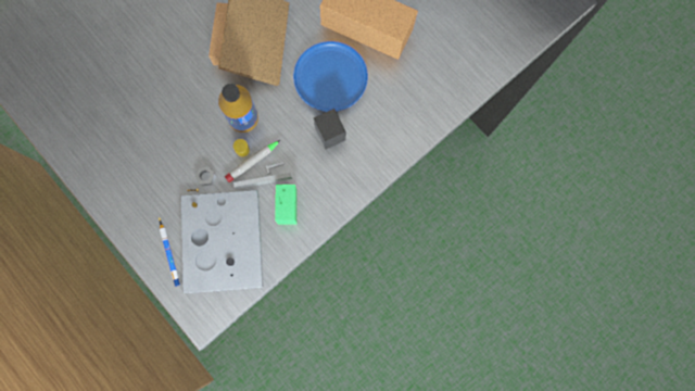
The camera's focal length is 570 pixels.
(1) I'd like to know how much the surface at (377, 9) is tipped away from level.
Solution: about 0°
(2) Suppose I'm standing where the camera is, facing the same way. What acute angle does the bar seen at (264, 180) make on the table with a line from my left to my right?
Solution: about 11°
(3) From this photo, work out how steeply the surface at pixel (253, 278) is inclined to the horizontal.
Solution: about 0°
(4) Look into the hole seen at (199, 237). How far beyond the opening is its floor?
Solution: about 13 mm
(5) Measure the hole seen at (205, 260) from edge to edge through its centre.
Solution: about 39 mm
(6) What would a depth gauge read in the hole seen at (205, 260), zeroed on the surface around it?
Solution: about 5 mm
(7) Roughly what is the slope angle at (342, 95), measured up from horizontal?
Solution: about 0°
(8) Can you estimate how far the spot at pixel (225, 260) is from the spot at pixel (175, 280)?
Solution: about 99 mm
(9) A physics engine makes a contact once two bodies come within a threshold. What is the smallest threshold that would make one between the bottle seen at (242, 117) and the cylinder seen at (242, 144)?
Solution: about 21 mm
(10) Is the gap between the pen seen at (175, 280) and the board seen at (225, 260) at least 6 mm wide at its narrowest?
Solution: yep
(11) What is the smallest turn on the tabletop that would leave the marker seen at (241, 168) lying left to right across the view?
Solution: about 38°
